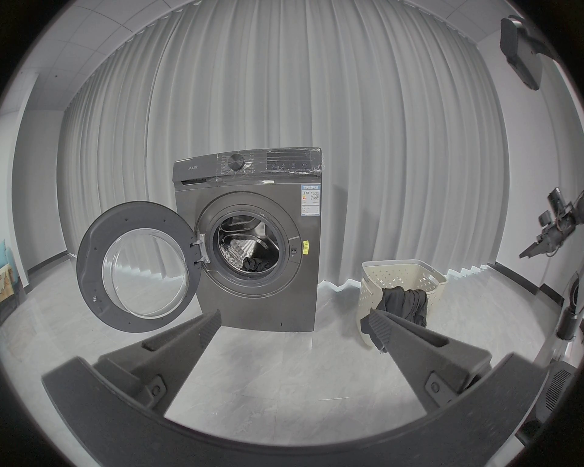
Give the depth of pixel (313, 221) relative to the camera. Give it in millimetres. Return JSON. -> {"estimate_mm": 570}
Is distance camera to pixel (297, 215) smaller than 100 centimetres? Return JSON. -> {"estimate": true}
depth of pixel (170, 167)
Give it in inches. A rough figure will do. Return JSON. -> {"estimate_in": 35}
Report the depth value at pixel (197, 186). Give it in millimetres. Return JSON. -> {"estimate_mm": 546}
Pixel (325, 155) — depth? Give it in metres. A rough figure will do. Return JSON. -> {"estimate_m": 0.91}
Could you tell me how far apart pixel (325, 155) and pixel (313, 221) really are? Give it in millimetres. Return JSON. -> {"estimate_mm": 570}
